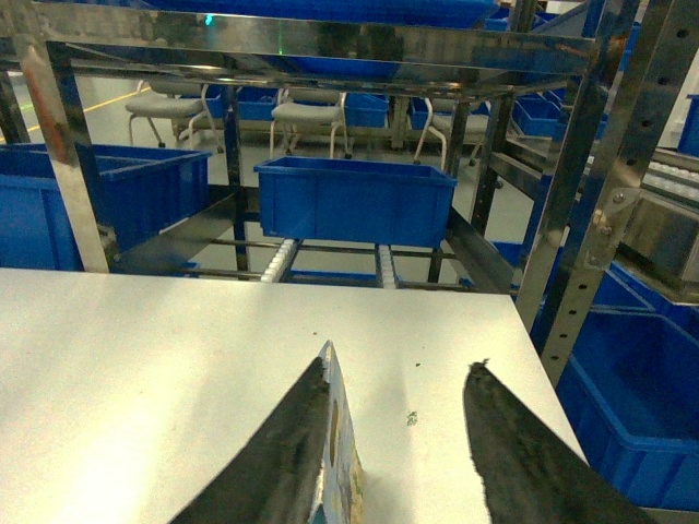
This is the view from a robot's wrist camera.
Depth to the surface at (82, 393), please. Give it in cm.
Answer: Roughly 45.9 centimeters.
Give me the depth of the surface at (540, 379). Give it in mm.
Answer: The surface at (540, 379) sits about 506 millimeters away.
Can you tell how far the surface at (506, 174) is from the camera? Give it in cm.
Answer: Close to 108.8 centimeters.
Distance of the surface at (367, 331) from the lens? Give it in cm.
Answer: 57.0 centimeters or so.
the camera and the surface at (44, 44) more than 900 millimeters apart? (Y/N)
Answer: N
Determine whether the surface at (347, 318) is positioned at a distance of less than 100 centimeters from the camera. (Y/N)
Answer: Y
